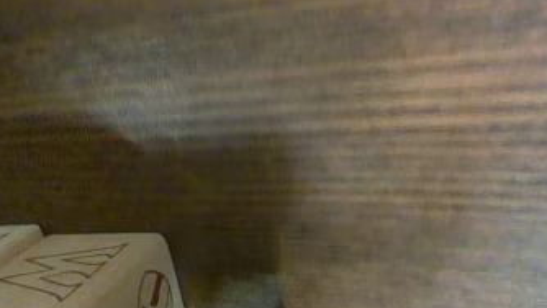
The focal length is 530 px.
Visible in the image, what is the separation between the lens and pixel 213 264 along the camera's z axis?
9.9 centimetres

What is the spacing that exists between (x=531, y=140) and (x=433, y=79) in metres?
0.015

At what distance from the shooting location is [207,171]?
93mm

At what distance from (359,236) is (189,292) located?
37 mm

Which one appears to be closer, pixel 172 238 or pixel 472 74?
pixel 472 74

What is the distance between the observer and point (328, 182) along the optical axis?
0.088m

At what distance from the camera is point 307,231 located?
3.60 inches

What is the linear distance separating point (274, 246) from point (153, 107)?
0.107 ft

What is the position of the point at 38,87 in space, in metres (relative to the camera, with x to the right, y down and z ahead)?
(-0.045, -0.013, 0.098)

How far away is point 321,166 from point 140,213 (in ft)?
0.123

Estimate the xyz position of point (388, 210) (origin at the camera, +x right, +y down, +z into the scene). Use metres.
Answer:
(0.018, 0.009, 0.086)

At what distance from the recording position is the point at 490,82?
0.077 meters

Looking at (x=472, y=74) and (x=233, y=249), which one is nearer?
(x=472, y=74)

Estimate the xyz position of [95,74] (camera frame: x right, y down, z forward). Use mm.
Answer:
(-32, -14, 94)

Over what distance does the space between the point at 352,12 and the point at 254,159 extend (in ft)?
0.090

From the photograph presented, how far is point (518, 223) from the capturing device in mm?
81

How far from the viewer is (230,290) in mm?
100

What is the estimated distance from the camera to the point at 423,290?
0.089m

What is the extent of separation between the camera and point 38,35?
9.5 cm

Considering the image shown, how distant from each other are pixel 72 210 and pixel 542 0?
3.42 inches
